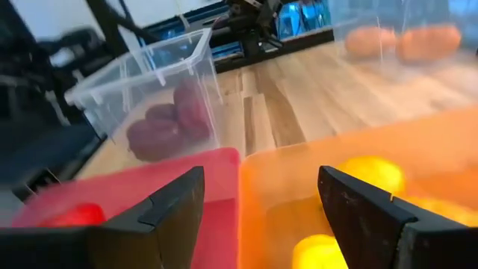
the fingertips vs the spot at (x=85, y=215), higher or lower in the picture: higher
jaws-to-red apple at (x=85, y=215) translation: left 171 millimetres, then down 106 millimetres, then forward 103 millimetres
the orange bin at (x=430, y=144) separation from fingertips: 206 millimetres
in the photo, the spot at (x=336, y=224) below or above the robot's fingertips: below
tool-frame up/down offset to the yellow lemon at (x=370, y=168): down 42 millimetres
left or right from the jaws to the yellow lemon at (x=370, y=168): right
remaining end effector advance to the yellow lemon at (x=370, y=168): 86 millimetres
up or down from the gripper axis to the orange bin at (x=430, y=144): down
